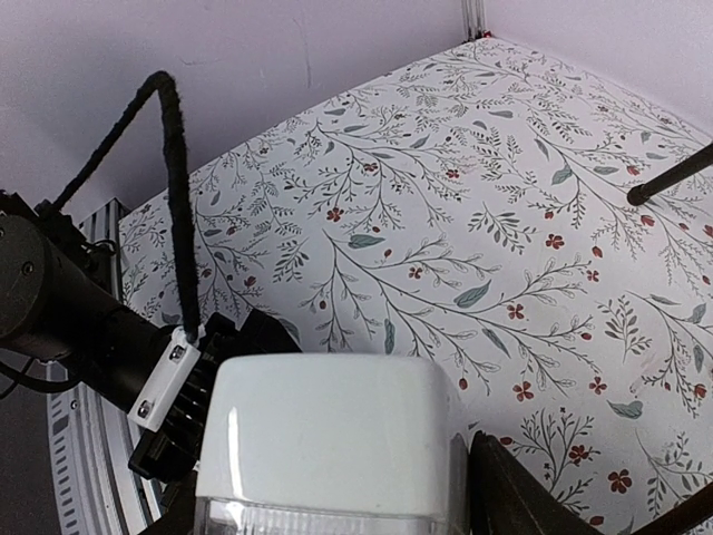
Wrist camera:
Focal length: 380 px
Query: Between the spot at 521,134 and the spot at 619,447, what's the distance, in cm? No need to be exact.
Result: ~34 cm
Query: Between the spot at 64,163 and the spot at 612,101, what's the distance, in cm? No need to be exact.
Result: ~79 cm
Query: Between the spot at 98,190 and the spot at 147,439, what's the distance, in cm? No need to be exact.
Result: ~50 cm
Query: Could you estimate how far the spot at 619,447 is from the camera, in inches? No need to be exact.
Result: ~7 in
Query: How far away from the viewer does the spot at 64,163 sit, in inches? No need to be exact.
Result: ~17 in
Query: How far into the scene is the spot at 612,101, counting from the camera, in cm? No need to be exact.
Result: ~40 cm
